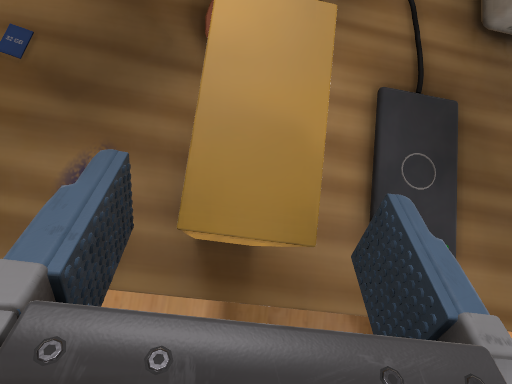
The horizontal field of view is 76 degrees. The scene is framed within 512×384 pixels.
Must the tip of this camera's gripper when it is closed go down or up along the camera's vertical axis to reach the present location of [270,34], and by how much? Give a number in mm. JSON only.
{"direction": "up", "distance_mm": 82}

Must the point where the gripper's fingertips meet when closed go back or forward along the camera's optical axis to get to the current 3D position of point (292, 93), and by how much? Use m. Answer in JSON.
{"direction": "forward", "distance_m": 0.020}

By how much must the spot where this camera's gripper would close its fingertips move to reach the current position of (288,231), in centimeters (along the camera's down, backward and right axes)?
(0.9, -1.0, 1.5)

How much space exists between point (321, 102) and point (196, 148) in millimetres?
62

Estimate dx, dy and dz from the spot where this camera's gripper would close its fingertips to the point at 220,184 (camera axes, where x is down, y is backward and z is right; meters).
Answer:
(-0.011, -0.009, -0.015)

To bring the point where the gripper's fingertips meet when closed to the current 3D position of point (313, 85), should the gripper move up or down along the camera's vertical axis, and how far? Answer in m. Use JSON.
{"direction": "up", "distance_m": 0.057}

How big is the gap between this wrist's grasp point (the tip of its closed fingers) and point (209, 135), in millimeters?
39

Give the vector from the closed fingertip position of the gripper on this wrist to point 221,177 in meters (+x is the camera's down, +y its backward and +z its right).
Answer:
(-0.014, -0.009, -0.014)

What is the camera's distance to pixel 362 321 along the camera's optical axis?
1097 millimetres

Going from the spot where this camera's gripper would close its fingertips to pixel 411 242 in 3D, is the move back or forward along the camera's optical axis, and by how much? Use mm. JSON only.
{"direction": "back", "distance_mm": 26}

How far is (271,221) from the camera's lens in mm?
141

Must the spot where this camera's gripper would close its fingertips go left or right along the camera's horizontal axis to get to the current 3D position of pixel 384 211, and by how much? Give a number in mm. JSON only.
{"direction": "right", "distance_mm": 49}

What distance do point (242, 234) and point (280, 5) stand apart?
11.1 cm

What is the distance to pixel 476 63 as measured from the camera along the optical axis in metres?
0.41

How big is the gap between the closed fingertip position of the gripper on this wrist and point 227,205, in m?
0.01

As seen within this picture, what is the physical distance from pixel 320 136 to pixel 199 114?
0.181ft

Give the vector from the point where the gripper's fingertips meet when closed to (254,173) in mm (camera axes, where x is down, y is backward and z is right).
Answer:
(-16, -12, 0)

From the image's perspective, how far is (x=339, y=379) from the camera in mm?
60

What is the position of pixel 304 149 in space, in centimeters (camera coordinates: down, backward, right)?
(-1.9, -14.8, 2.2)

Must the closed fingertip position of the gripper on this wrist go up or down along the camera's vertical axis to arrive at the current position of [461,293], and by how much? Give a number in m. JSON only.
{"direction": "down", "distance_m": 0.021}
